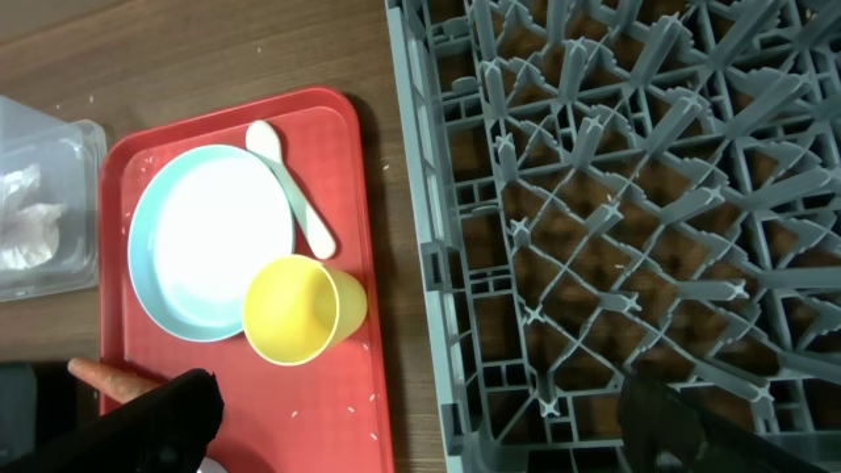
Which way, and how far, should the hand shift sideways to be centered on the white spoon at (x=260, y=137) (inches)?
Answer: left 5.9 inches
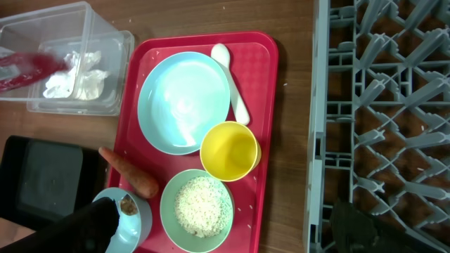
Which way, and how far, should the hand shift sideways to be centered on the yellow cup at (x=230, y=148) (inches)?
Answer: right 0.4 inches
